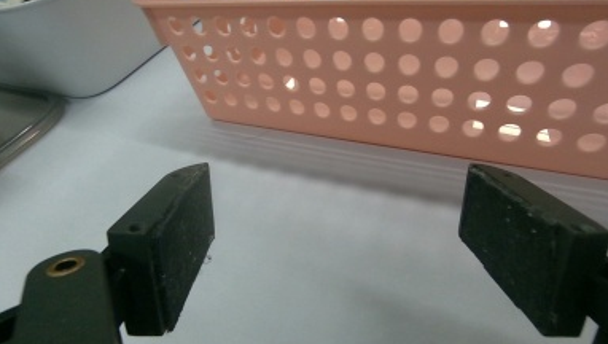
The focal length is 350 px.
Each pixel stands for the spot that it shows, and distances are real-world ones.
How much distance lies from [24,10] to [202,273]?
0.222 metres

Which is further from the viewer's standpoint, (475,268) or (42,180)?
(42,180)

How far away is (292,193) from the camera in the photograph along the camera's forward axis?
179mm

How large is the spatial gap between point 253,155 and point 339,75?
72 mm

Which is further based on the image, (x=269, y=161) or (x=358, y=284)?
(x=269, y=161)

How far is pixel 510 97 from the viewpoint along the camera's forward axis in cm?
13.8

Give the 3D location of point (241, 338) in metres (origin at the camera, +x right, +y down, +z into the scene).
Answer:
(-0.024, 0.064, 0.134)

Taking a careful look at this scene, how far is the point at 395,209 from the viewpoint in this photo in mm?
161

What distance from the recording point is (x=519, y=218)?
0.247ft

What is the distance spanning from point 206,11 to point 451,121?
12.7 centimetres

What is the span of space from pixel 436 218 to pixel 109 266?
130mm

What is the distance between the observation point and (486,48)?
0.127 meters

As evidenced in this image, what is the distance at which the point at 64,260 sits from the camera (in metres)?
0.065

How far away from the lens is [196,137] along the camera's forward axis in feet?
0.746

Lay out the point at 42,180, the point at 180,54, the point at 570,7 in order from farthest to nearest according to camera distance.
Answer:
the point at 42,180
the point at 180,54
the point at 570,7

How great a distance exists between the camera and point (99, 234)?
18.4 cm

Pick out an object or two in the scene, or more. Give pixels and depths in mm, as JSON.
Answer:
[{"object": "pink basket", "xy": [452, 64], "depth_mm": 137}]

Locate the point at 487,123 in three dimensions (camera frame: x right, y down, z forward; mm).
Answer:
(82, -22, 151)
